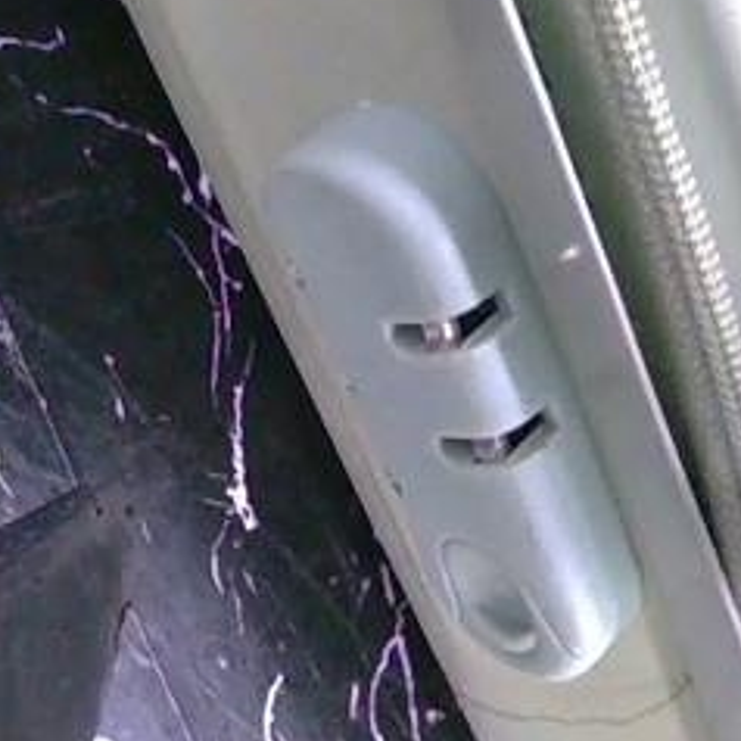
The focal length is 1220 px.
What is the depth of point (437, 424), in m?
0.143
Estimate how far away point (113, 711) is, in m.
0.211
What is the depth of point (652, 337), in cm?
13.4
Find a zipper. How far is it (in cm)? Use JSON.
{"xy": [627, 135], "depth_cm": 12.3}
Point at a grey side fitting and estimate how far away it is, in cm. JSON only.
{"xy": [459, 396], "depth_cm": 13.7}
